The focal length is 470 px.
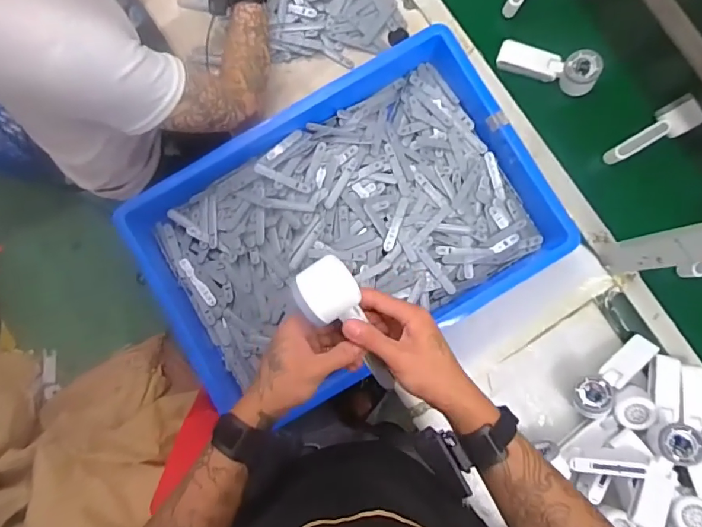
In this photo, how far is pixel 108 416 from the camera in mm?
1263

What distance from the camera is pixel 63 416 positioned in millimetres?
1254

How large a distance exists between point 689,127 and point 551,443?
0.56 metres

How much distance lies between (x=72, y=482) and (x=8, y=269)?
0.61 metres

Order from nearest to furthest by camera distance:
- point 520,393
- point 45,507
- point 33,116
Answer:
point 33,116
point 520,393
point 45,507

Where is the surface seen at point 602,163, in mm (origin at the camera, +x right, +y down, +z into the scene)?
(432, -173, 831)

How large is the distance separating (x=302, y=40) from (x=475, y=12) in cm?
32.2

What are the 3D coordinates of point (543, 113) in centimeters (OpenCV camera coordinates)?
(33.2, -26.0, 82.8)

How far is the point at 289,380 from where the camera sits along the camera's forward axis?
47.3cm

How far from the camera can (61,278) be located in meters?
1.38

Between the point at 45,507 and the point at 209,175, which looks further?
the point at 45,507

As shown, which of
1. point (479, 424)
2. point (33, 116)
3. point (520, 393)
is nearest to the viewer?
point (479, 424)

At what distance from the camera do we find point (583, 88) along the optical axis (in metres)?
0.81

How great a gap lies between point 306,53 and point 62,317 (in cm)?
111.1

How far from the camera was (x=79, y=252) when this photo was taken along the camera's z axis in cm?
137.7

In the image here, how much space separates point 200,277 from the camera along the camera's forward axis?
0.76 meters

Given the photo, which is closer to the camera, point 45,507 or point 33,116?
point 33,116

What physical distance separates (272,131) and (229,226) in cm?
17.0

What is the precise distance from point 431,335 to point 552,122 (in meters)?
0.55

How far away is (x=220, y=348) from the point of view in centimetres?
76.5

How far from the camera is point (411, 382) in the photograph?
0.46 meters

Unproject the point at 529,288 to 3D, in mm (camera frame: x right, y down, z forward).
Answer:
(297, 41, 799)

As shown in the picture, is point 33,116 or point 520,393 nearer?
point 33,116
